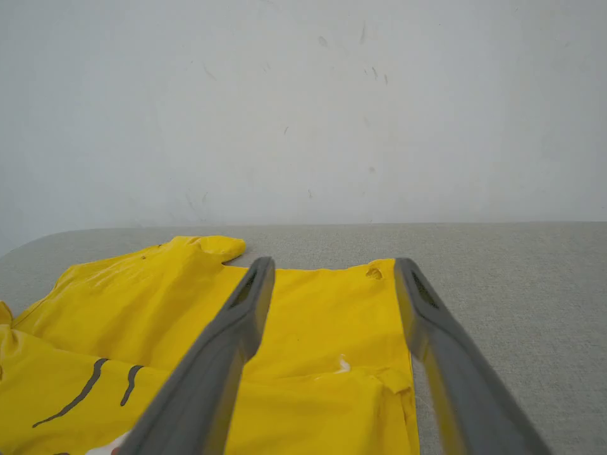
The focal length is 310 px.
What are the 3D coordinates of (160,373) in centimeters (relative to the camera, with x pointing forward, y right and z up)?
(26.6, -11.6, -11.9)

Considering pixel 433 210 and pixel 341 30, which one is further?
pixel 433 210

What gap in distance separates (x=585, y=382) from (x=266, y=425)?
23.8cm

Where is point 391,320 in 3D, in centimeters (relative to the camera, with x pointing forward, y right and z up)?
(27.9, 8.0, -8.5)

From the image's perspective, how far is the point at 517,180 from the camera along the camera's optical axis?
0.533 m

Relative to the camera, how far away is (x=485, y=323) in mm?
268

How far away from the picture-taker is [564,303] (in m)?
0.276

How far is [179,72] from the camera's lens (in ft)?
1.831

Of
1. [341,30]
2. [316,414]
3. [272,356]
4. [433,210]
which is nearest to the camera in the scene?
[316,414]

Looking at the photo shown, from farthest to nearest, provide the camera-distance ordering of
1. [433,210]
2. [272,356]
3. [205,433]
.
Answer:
1. [433,210]
2. [272,356]
3. [205,433]

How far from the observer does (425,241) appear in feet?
1.353

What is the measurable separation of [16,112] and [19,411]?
67.0 centimetres

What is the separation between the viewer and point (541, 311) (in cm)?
27.2

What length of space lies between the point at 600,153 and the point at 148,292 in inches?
28.18

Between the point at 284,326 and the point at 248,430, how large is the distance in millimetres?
94

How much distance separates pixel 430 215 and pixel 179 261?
0.465 metres

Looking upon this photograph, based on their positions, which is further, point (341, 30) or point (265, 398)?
point (341, 30)

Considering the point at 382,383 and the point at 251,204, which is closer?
the point at 382,383

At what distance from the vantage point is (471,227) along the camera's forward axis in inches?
17.30

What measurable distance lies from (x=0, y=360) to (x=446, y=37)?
656 mm

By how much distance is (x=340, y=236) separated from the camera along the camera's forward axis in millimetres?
451

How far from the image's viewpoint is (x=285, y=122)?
0.566 m

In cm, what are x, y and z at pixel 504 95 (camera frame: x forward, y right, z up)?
(46.6, 32.4, 21.5)
